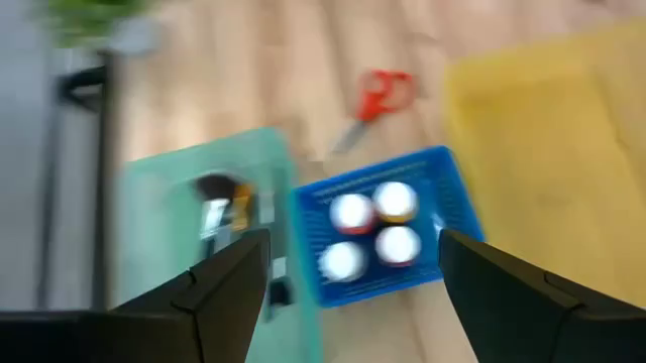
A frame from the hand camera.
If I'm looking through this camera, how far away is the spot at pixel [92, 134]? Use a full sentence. In camera coordinates, the spot at pixel [92, 134] has a depth of 433 millimetres.
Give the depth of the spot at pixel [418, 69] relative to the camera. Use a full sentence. The spot at pixel [418, 69] is at a depth of 381 millimetres.
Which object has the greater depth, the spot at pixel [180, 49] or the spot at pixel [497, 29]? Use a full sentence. Between the spot at pixel [180, 49] and the spot at pixel [497, 29], the object deeper in the scene is the spot at pixel [180, 49].
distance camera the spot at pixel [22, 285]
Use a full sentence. The spot at pixel [22, 285] sits 416 millimetres from the camera.
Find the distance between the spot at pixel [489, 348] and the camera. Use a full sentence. The distance between the lens and the spot at pixel [489, 348] is 80 millimetres.
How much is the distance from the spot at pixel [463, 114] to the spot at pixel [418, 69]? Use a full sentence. A straight line from the spot at pixel [463, 114] to the spot at pixel [418, 69] would be 76 millimetres long.
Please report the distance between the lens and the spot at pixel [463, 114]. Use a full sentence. The spot at pixel [463, 114] lies at roughly 358 millimetres from the camera.
